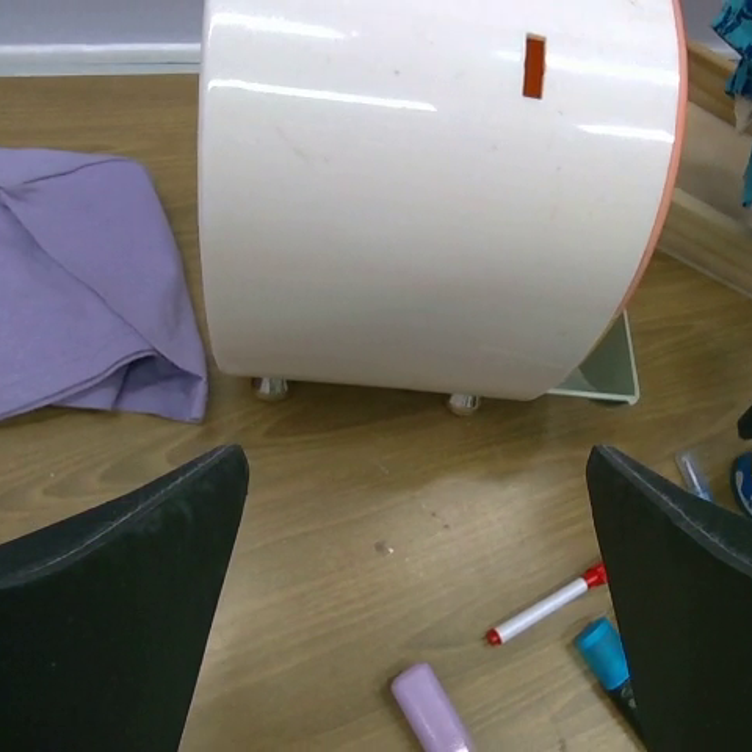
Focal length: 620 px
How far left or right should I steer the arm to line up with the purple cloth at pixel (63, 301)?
0.206 m to the left
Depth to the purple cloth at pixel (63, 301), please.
about 0.342 m
